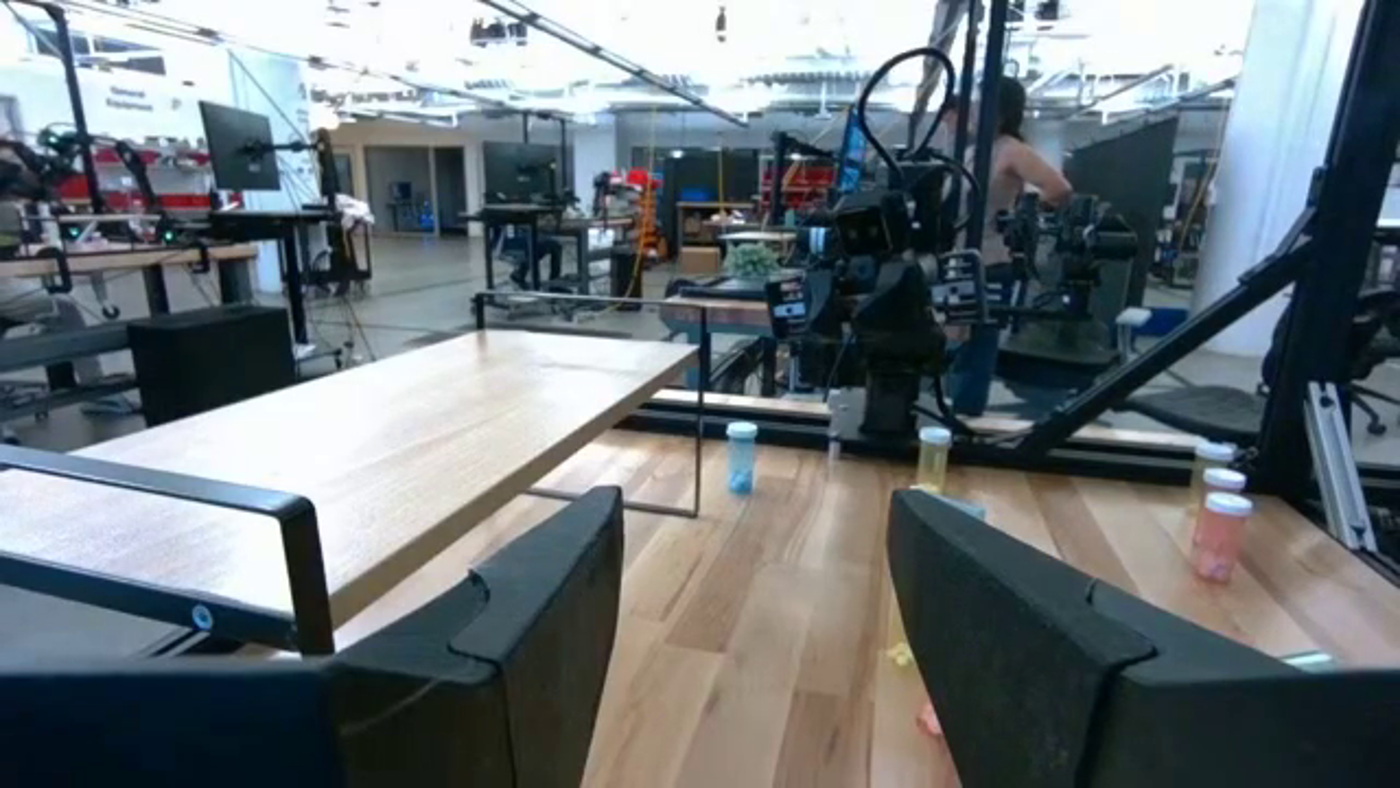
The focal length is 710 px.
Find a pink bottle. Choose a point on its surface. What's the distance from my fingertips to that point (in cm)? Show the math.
Where the fingertips would meet: pixel (771, 524), depth ≈ 11.0 cm
Pink bottle: pixel (1217, 539), depth ≈ 50.2 cm
Forward = object depth − fingertip depth = 50.2 − 11.0 = 39.2 cm
Right of the fingertips ≈ 35.6 cm
Down from the fingertips ≈ 8.0 cm
Total distance = √(forward² + right² + down²) = √(39.2² + 35.6² + 8.0²) = 53.6 cm
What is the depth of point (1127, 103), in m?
4.003
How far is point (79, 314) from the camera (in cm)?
299.4
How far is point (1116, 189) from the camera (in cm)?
310.4
